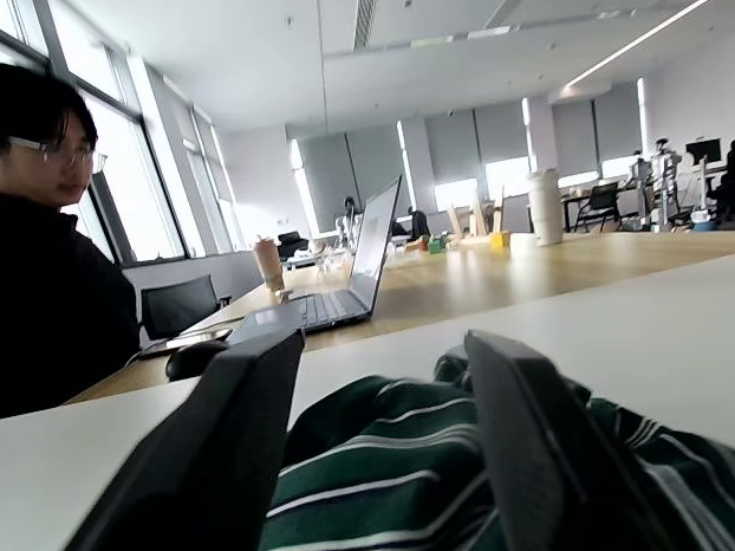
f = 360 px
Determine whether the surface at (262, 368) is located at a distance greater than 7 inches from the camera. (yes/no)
No.
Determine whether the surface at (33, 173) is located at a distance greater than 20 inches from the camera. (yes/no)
Yes.
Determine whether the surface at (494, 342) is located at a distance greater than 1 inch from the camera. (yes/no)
Yes.
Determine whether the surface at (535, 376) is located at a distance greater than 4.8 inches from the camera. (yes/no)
No.
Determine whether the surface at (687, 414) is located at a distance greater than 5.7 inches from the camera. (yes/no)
Yes.
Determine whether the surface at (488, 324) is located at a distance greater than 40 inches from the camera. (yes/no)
No.
